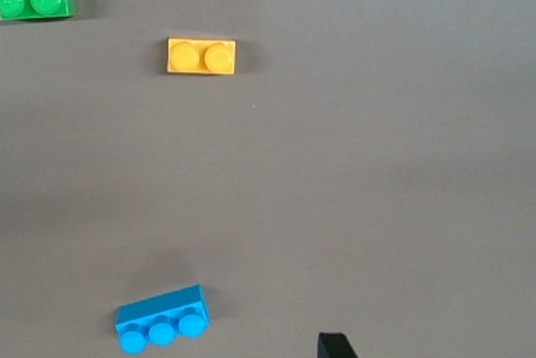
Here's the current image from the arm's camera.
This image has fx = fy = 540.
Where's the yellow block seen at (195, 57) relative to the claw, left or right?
Right
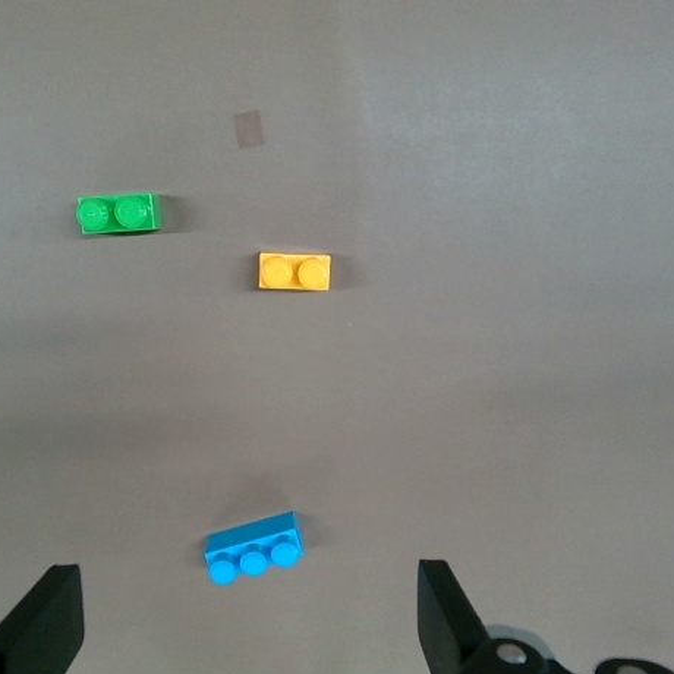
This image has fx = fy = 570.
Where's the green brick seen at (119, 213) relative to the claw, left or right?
Left
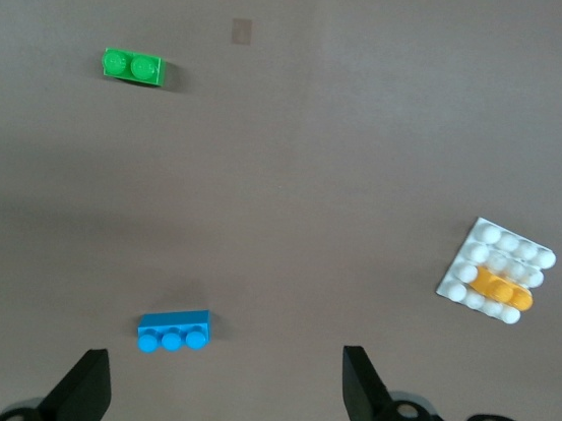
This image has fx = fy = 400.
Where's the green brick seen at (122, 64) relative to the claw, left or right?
Left
